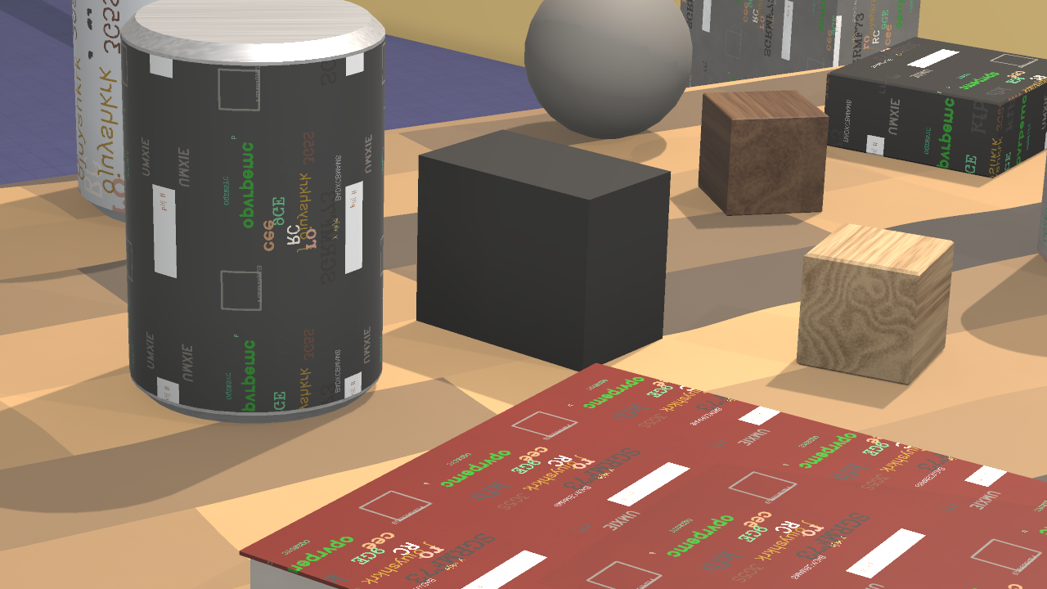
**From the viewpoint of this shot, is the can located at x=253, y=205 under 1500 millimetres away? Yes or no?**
Yes.

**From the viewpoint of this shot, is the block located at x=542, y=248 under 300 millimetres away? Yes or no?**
No.

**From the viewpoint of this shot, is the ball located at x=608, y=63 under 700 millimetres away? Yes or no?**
No.

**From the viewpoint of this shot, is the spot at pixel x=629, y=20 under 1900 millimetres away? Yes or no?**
Yes.

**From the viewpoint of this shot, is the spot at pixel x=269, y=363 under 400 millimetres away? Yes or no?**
No.

